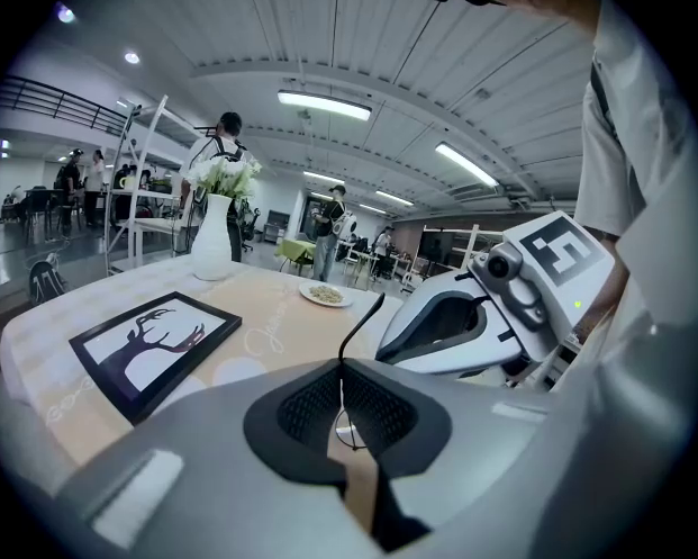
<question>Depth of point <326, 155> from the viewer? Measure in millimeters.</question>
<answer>3524 millimeters</answer>
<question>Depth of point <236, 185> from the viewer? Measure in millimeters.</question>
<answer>318 millimeters</answer>
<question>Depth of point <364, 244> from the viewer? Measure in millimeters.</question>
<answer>4352 millimeters</answer>
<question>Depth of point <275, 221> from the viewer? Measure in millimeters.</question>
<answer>4640 millimeters</answer>
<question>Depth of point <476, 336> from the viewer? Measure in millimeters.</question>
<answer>105 millimeters</answer>
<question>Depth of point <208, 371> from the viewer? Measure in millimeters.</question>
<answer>142 millimeters</answer>
